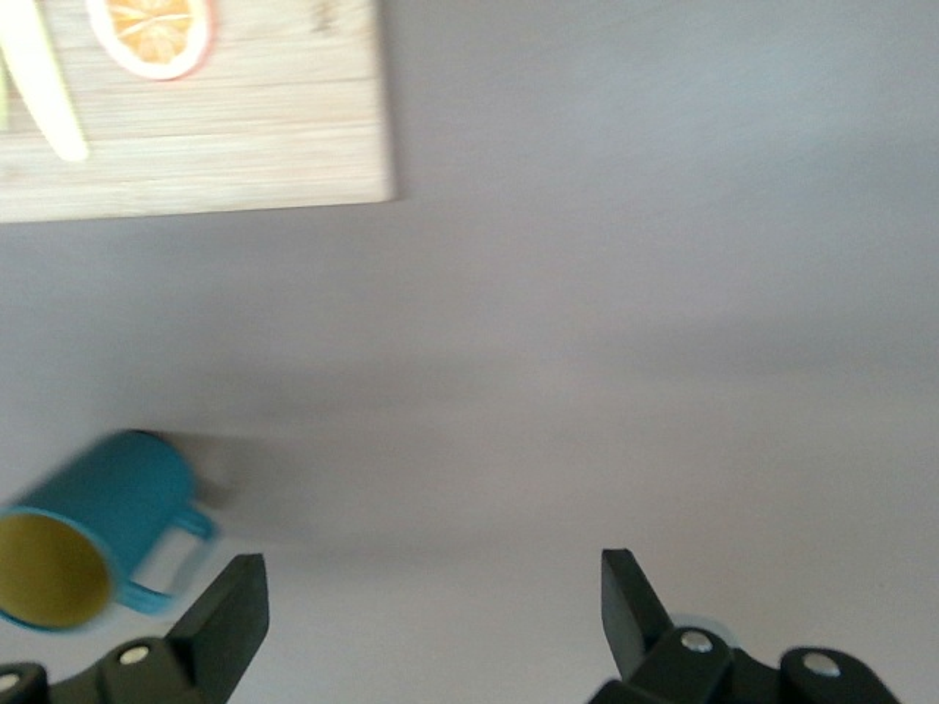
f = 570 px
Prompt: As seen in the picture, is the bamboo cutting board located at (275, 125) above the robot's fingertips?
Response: Yes.

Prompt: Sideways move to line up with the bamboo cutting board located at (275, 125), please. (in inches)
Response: 3.7 inches to the left.

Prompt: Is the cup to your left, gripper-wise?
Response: Yes.

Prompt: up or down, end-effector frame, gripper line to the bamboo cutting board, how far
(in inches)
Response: 6.5 inches up.

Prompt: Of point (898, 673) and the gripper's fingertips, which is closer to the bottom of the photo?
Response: Point (898, 673).

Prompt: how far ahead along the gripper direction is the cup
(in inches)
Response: 5.3 inches.

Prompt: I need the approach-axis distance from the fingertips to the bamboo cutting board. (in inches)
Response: 6.3 inches.

